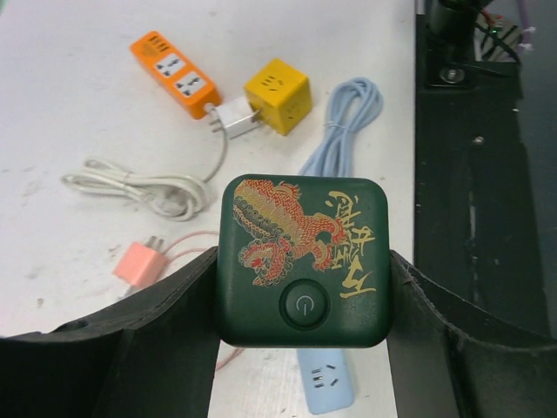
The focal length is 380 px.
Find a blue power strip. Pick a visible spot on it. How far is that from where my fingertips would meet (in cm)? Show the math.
Where the fingertips would meet: at (306, 256), depth ≈ 14.9 cm
Blue power strip: at (322, 363), depth ≈ 35.5 cm
Ahead = object depth - fingertip depth = 35.5 - 14.9 = 20.6 cm
Right of the fingertips ≈ 0.8 cm
Down from the fingertips ≈ 12.4 cm
Distance = √(ahead² + right² + down²) = √(20.6² + 0.8² + 12.4²) = 24.1 cm
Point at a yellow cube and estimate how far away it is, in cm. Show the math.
Position in the image: (278, 89)
Edge pixels: (258, 72), (303, 117)
Apparent size = √((303 - 258)² + (117 - 72)²) = 64 px
True size ≈ 7.7 cm
Depth = focal length × true size / apparent size = 380 × 7.7 / 64 = 45.7 cm
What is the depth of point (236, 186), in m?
0.125
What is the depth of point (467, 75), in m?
0.505
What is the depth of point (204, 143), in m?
0.498
